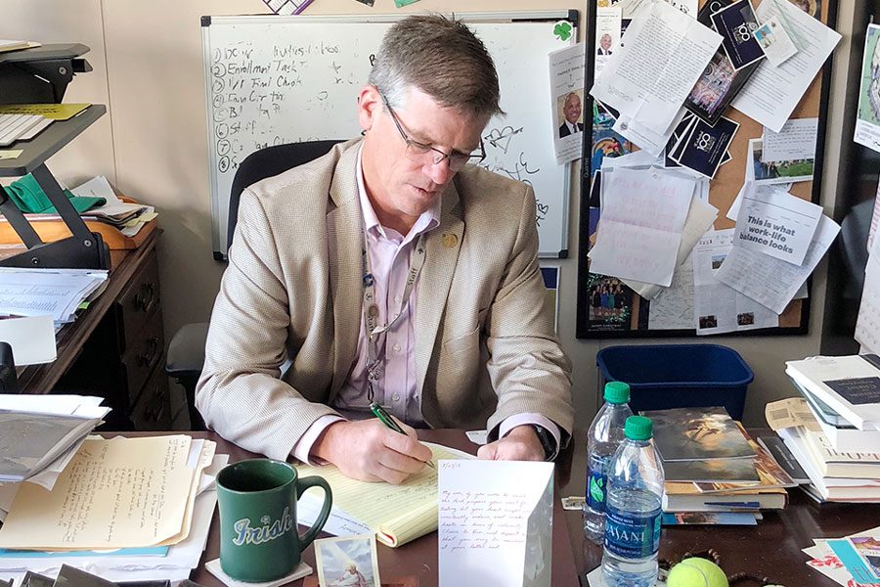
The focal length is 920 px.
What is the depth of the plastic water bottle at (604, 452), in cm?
115.2
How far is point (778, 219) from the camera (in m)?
2.709
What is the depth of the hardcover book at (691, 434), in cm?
131.4
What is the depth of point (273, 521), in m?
0.996
